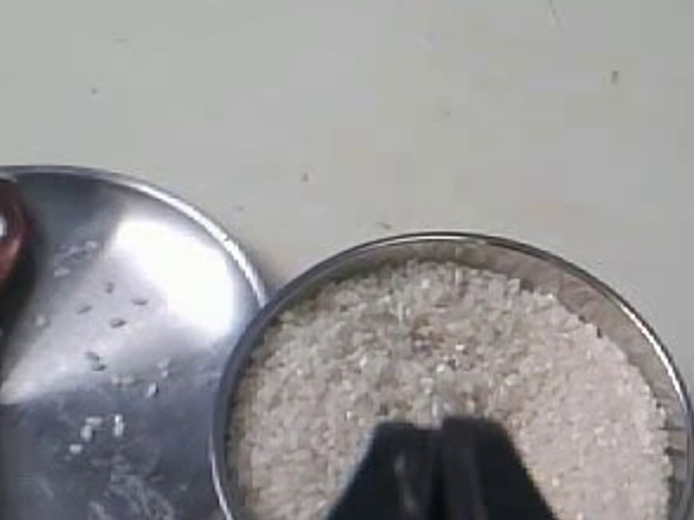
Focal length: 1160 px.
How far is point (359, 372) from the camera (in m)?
0.350
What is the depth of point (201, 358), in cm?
41.4
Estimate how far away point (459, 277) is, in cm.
38.1
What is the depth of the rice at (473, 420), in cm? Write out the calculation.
True size ≈ 12.6 cm
Endpoints: (235, 399), (666, 438)
Size in the image = √((666 - 235)² + (438 - 399)²) = 433 px
Depth = focal length × true size / size in the image = 1160 × 12.6 / 433 = 33.8 cm
